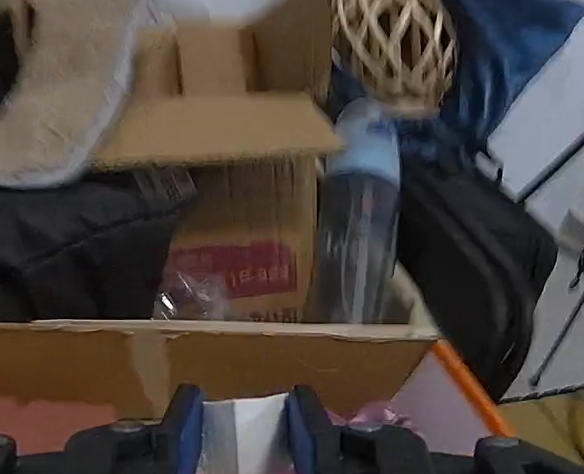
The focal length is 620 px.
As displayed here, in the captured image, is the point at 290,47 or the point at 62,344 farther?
the point at 290,47

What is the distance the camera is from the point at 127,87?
43.0 centimetres

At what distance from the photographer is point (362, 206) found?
52.6 centimetres

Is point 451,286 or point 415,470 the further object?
point 451,286

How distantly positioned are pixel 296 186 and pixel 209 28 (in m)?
0.289

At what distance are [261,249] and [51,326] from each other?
0.809ft

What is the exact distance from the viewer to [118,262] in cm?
34.1

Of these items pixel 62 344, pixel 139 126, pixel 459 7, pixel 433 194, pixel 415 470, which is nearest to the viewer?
pixel 415 470

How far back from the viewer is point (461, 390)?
0.350 meters

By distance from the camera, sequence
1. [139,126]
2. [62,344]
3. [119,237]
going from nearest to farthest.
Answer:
1. [62,344]
2. [119,237]
3. [139,126]

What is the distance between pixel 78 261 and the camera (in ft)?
1.084

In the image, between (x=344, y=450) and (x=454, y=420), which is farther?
(x=454, y=420)

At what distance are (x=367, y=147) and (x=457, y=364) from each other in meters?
0.243

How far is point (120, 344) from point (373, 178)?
30.3 cm

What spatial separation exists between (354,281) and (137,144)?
212 mm

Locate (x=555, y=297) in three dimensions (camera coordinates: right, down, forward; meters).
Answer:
(0.538, 0.121, 1.188)

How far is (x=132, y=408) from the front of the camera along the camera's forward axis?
1.032 feet

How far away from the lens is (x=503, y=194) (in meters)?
0.768

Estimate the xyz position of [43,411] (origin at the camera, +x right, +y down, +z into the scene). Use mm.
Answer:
(-118, 83, 272)

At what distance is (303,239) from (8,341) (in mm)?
293

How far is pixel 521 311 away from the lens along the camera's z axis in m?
0.447

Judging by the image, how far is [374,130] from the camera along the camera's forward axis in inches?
21.85

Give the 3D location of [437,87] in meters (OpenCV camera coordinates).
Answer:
(0.188, -0.192, 0.770)
